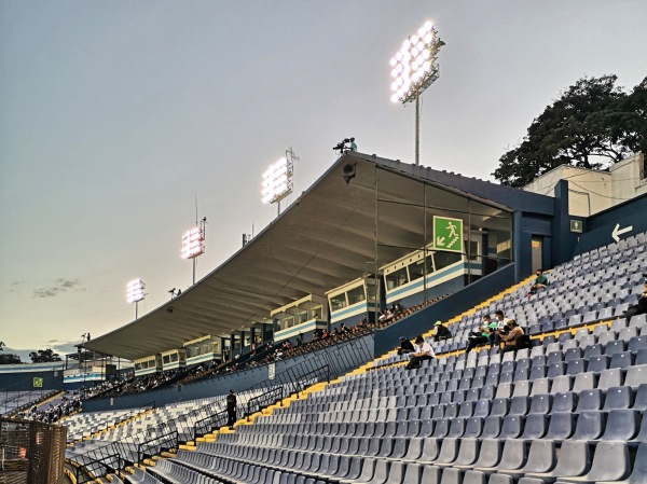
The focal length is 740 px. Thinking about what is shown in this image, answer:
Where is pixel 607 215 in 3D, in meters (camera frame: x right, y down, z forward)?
(7.92, -0.75, 20.61)

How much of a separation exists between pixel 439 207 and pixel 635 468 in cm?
1631

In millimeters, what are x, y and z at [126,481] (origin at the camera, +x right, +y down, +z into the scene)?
(-4238, 5156, 15930)

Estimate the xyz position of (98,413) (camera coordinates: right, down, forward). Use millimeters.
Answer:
(-13413, 10229, 44125)

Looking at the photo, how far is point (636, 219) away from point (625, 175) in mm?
6261

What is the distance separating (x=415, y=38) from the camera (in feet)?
78.3

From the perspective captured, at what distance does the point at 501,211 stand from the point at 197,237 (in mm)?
30430

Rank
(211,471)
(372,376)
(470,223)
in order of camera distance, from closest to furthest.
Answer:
(211,471) < (372,376) < (470,223)

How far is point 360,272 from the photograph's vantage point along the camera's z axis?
28266 mm

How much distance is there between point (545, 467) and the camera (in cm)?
568

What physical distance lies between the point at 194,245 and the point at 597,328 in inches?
1608

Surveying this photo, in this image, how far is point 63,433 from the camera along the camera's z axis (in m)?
9.99

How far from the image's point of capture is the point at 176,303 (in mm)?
37938

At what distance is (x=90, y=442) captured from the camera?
28797mm

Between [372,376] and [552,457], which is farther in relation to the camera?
[372,376]

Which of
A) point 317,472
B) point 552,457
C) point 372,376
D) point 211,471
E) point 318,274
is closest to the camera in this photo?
point 552,457

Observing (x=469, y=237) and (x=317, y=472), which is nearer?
(x=317, y=472)

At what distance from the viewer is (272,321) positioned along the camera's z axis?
38.9 m

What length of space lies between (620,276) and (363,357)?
705 centimetres

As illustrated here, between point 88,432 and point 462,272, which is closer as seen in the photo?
point 462,272

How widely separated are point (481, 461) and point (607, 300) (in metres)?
6.97

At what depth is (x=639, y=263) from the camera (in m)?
14.1

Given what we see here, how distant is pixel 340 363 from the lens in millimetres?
19734
